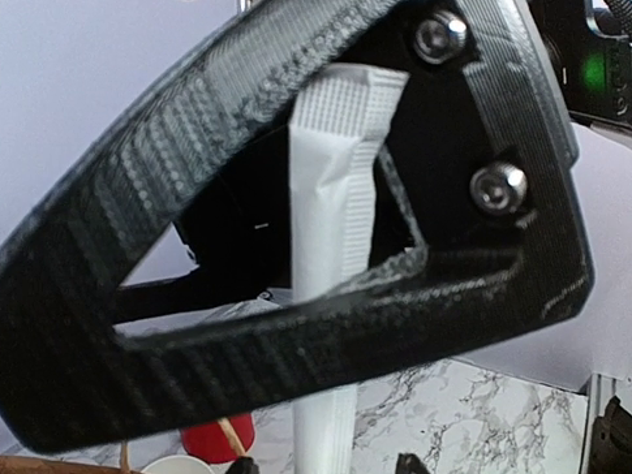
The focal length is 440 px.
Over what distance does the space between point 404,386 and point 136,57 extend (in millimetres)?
678

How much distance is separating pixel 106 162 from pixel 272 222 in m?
0.108

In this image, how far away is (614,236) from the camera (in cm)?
57.7

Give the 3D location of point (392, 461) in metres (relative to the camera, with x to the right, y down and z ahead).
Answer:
(0.102, 0.300, 0.530)

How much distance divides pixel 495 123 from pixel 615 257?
0.702 m

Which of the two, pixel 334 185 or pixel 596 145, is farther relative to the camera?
pixel 596 145

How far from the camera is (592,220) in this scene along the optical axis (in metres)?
0.589

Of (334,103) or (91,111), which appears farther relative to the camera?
(91,111)

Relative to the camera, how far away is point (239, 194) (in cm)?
14.5

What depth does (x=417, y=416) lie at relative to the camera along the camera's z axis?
0.605 metres

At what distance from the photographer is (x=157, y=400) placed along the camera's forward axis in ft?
0.127

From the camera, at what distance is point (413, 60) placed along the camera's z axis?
0.164ft

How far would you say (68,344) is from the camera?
3.5 centimetres

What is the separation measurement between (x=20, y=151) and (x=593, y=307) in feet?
2.967

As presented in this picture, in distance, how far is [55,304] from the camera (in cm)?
3.4

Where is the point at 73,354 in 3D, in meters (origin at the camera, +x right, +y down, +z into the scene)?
(-0.022, 0.011, 0.035)

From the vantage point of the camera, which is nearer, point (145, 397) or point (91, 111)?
point (145, 397)

